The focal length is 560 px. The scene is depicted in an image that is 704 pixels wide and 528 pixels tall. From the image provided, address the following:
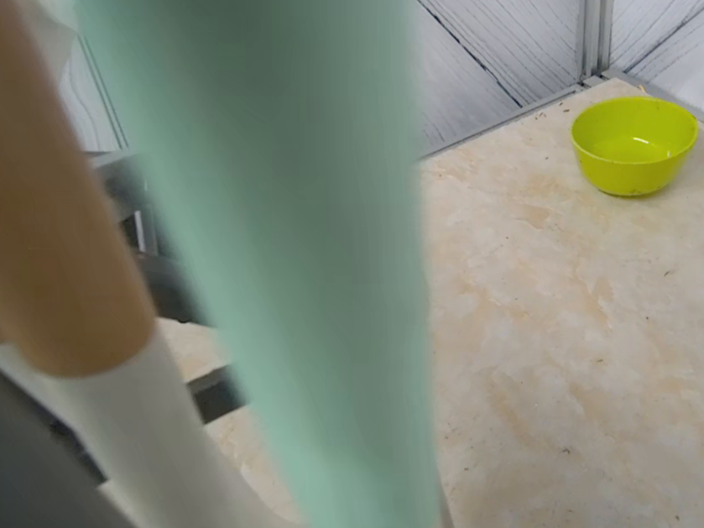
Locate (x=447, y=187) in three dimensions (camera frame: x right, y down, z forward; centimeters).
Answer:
(10.3, -7.3, 58.3)

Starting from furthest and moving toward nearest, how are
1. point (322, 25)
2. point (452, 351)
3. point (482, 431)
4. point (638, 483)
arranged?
point (452, 351) > point (482, 431) > point (638, 483) > point (322, 25)

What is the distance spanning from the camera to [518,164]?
23.03 inches

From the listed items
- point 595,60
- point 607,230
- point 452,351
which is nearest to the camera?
point 452,351

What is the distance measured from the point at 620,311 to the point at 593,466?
0.423 feet

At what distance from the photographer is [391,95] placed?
0.051m

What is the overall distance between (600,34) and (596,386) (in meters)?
0.470

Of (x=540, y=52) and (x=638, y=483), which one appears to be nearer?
(x=638, y=483)

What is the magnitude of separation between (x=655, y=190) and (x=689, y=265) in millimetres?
90

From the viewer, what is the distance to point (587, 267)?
18.11 inches

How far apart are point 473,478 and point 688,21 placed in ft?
1.661

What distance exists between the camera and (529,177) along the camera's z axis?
56.2cm

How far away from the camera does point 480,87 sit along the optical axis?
69.0 centimetres

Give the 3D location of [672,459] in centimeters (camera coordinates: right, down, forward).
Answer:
(20.3, 11.5, 32.9)

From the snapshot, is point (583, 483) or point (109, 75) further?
point (583, 483)

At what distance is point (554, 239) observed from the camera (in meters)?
0.492

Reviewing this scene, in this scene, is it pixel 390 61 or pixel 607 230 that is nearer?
pixel 390 61

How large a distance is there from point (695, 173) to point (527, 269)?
197 mm

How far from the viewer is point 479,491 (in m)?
0.352

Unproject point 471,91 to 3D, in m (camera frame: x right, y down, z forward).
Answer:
(0.151, -0.196, 0.689)

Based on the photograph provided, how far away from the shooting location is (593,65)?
0.691 m

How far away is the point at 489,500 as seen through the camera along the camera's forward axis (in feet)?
1.133

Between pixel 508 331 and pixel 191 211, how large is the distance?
0.409 meters
